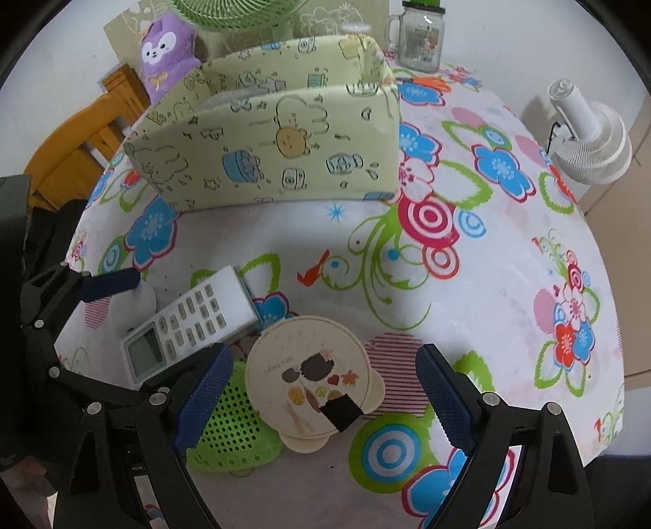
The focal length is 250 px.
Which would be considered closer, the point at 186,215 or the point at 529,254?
the point at 529,254

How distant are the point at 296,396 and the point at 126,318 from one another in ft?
0.497

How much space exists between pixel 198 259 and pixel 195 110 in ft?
0.535

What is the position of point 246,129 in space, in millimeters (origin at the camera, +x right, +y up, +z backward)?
(-46, 89, -126)

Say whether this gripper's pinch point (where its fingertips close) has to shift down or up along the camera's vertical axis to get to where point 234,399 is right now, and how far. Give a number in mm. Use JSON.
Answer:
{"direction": "down", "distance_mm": 40}

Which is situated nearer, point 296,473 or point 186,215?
point 296,473

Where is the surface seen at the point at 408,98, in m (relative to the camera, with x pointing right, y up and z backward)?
(0.114, 0.243, -0.260)

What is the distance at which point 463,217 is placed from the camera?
0.180 meters

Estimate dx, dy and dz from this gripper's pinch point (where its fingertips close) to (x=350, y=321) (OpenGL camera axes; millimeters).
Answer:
(16, 9, -30)

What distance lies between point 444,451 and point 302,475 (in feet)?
0.303

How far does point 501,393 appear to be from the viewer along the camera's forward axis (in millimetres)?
127

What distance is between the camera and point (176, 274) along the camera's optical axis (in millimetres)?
187

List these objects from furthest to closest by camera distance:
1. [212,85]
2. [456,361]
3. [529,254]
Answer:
[212,85]
[529,254]
[456,361]

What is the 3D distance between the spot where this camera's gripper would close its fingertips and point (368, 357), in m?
0.029

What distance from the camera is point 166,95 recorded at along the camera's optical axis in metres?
0.152

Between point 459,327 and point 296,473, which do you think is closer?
point 296,473

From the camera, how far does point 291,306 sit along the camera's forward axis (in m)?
0.167

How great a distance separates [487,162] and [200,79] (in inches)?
12.88

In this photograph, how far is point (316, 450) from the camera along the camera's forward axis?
0.129m

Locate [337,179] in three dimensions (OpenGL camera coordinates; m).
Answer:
(0.009, 0.069, -0.166)

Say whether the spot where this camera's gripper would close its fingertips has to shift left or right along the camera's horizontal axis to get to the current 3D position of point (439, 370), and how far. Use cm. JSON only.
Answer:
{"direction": "right", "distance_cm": 4.5}

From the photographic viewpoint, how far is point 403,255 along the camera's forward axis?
172mm

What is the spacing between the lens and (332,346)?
0.144 meters

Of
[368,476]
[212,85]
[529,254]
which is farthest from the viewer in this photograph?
[212,85]

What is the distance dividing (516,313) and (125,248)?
369 millimetres

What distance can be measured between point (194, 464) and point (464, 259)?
24.6cm

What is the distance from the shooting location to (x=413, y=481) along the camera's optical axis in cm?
11.3
